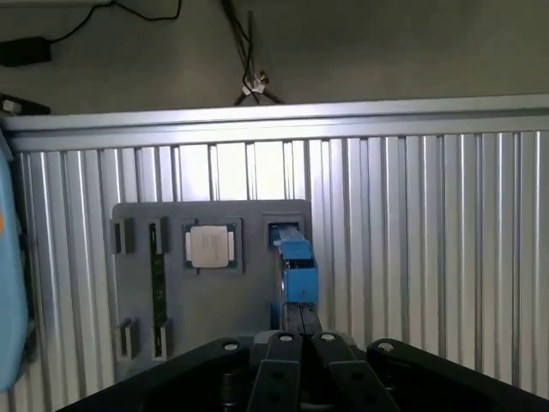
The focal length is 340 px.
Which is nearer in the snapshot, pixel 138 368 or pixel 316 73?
pixel 138 368

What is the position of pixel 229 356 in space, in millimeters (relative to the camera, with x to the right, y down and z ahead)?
(-13, 42, 97)

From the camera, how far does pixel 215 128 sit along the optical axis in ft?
1.16

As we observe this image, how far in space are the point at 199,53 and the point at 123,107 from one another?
327 mm

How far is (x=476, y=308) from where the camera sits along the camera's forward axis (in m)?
0.36

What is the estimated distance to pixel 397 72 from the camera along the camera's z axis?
114.7cm

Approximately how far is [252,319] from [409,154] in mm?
240

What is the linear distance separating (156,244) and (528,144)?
397 mm

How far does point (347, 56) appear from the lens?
3.759 feet

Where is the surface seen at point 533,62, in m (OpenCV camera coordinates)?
(0.891, -0.506, 1.145)

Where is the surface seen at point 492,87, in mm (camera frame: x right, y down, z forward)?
(752, -419, 1148)

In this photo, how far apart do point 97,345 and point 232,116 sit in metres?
0.29

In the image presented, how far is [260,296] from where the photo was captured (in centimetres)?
35.5

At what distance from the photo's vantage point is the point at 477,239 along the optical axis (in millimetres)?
359

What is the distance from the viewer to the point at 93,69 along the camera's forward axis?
116.7 centimetres

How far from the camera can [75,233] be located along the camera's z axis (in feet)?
1.18

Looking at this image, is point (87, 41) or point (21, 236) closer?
point (21, 236)

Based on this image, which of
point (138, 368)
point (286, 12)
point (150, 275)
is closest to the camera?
point (150, 275)

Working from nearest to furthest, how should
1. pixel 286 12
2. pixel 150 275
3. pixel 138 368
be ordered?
pixel 150 275
pixel 138 368
pixel 286 12

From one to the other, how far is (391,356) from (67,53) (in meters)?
1.43

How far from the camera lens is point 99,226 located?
14.11 inches

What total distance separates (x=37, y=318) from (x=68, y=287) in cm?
5.0

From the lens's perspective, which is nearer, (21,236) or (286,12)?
(21,236)
